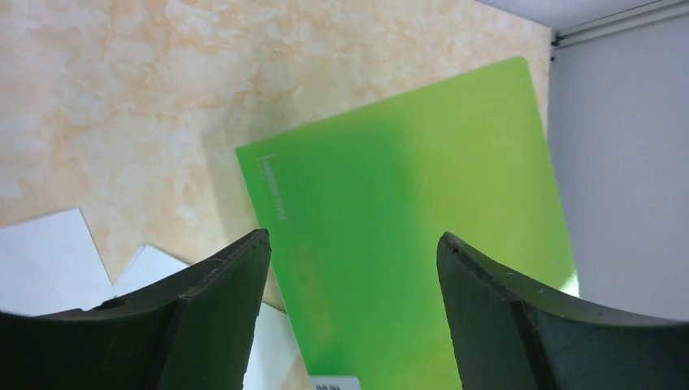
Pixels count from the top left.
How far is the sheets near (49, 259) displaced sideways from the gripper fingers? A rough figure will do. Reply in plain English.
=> Should be 24 cm to the left.
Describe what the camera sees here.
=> Two dark gripper fingers reach in from the bottom, over a large green flat item lying on a mottled beige surface. Some white flat pieces lie at the lower left, and a plain grey surface fills the right side.
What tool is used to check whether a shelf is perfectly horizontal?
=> A spirit level
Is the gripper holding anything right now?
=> The gripper doesn't appear to be holding anything, as its two dark fingers are apart with nothing clearly gripped between them.
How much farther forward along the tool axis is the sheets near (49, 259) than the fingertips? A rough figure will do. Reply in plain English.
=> That'd be 6 cm.
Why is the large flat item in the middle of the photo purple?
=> It isn't purple; the large flat item in the middle is bright green.
